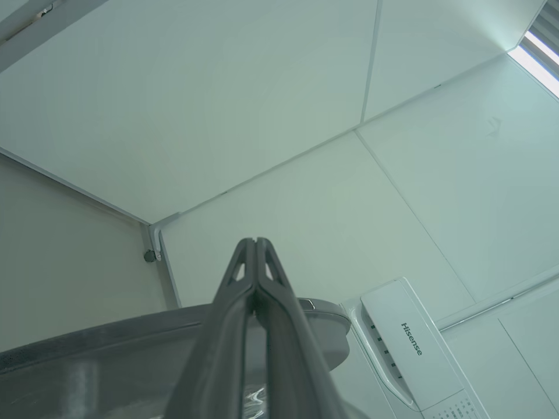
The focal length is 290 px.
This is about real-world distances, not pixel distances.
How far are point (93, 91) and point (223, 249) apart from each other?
2.201ft

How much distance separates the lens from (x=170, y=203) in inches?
41.50

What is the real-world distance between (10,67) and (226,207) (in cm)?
75.8

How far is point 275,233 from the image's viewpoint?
1.050 metres

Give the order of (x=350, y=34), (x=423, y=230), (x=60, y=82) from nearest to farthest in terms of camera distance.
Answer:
(x=60, y=82), (x=350, y=34), (x=423, y=230)

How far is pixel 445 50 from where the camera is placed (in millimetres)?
926

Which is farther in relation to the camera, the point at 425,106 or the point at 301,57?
the point at 425,106

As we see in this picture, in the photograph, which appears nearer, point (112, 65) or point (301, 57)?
point (112, 65)

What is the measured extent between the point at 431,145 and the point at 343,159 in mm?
305

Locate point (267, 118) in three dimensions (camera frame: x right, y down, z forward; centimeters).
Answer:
(-3.7, -28.1, 87.2)

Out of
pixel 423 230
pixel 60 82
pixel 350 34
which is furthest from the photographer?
pixel 423 230

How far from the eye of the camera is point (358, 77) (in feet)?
2.867

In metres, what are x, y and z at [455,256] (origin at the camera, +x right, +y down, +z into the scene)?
(0.553, 0.150, 0.945)

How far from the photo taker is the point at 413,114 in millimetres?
1084

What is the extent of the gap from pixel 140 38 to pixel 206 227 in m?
0.710

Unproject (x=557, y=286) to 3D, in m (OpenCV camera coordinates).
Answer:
(0.821, 0.228, 0.884)

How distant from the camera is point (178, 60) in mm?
598

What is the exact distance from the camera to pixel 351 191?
104.8 centimetres

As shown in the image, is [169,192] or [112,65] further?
[169,192]

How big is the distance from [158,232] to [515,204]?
49.78 inches

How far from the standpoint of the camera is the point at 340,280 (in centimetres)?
97.7

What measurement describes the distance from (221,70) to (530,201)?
1.028 meters

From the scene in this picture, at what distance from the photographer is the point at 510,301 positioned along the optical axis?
0.898 meters
